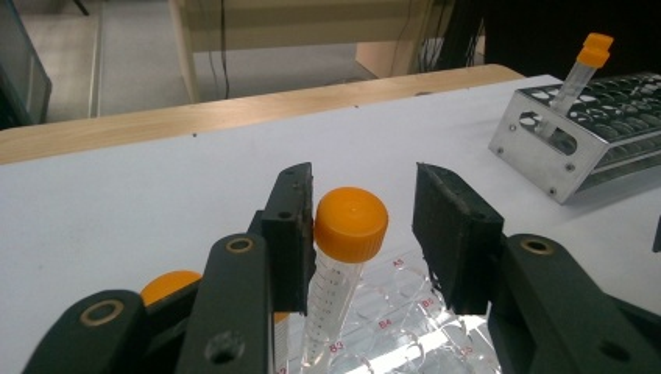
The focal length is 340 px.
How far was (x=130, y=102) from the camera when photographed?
1.707 meters

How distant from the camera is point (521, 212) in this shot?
0.314 m

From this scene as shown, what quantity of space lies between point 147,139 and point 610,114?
47.2 cm

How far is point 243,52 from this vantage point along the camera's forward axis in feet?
7.561

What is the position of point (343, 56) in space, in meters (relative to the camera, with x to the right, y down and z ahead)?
(0.098, -0.929, 2.415)

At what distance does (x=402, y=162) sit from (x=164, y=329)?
1.032ft

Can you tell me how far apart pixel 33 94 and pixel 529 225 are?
5.702ft

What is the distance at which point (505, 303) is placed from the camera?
0.231 ft

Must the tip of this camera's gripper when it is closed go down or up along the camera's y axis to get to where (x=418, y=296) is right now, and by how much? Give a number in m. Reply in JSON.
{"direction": "down", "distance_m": 0.069}

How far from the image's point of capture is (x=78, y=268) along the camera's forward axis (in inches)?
8.88

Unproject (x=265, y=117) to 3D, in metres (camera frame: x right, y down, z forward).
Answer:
(-0.082, -0.089, 0.434)

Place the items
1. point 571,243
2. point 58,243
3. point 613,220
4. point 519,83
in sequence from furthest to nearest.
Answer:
point 519,83, point 613,220, point 571,243, point 58,243

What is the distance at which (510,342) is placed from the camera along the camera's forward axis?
6.8 cm

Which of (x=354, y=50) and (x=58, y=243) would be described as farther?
(x=354, y=50)

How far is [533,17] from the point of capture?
3.890 ft

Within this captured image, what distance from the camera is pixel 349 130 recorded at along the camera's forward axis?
39.2 centimetres

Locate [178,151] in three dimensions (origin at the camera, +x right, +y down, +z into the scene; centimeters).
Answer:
(-14.8, -3.4, 33.0)

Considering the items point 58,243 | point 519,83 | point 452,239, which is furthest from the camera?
point 519,83

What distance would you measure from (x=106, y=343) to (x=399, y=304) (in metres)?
0.203

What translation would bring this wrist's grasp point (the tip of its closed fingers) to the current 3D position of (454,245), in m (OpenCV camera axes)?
(0.020, 0.006, -0.034)

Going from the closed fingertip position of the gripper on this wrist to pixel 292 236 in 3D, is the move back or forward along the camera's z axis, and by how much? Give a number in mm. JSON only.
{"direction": "back", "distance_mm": 36}

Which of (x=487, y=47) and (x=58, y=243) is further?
(x=487, y=47)

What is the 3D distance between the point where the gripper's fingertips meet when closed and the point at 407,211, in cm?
19.6

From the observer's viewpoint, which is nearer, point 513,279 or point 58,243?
point 513,279

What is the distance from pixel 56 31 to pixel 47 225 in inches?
112.29

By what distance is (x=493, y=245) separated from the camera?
74 mm

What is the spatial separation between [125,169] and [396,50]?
5.686 ft
